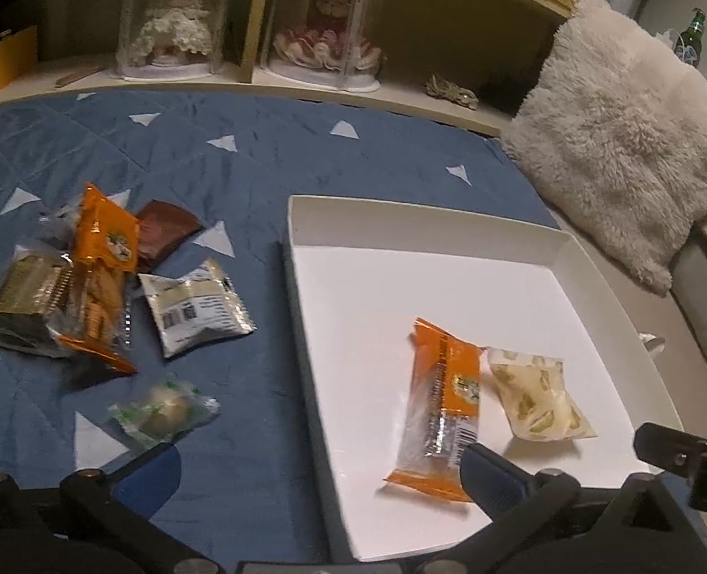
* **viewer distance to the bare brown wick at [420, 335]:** Not in the image.
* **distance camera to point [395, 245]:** 390 millimetres.
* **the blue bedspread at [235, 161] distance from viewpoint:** 414 millimetres.
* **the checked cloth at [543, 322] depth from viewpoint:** Not in the image.
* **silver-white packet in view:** YES.
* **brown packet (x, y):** [164, 232]
